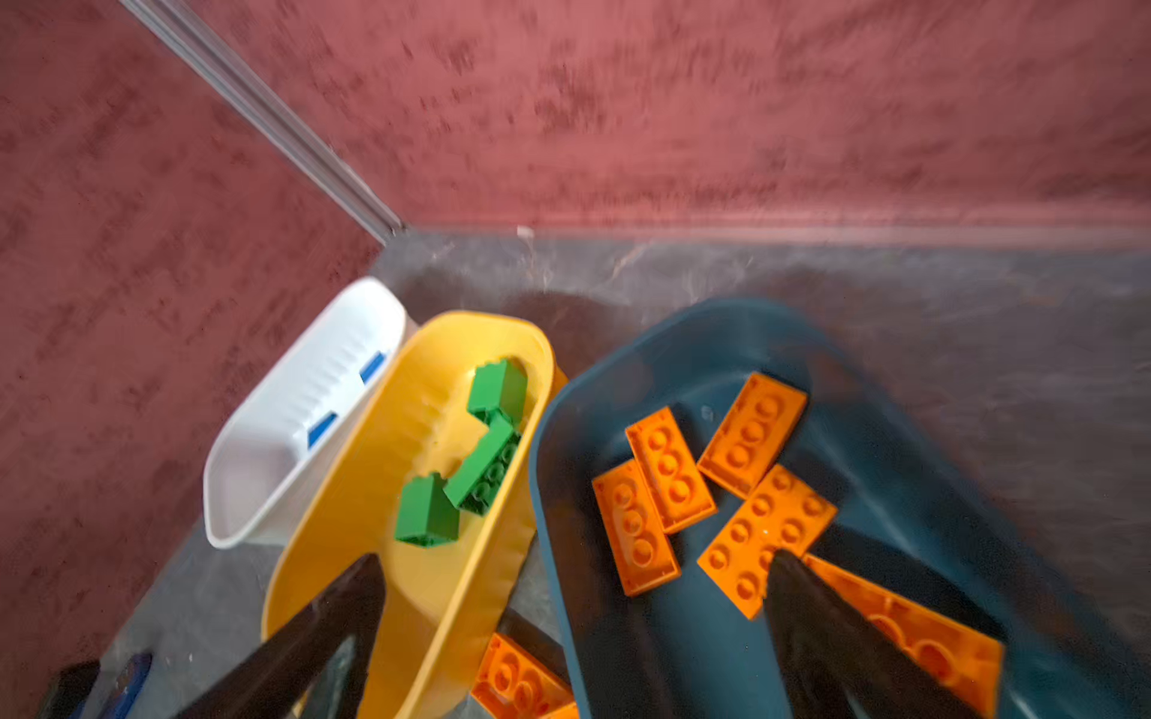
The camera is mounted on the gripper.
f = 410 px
**Question:** Which direction, left or right as seen in the image, should the orange brick seen at (645, 562) be nudged to get it closer to the green brick seen at (429, 517)?
[1] right
[2] left
**Answer:** [2]

**Question:** Going to the green brick seen at (429, 517) after the orange brick seen at (645, 562), would the gripper head right or left?
[1] right
[2] left
**Answer:** [2]

